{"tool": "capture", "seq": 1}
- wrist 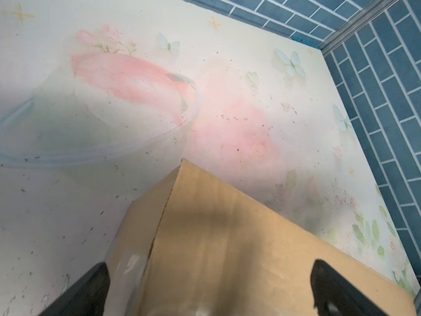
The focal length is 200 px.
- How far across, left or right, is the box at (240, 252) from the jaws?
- 1.8 cm right
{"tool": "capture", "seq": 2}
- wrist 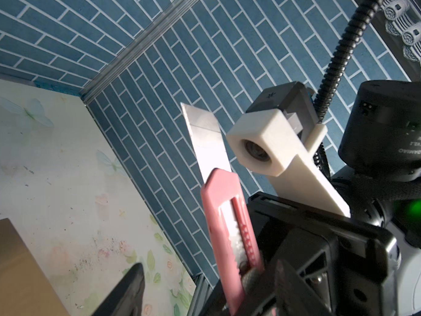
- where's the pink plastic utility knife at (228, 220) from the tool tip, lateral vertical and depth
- 1.2 cm right, 0.6 cm up, 2.3 cm forward
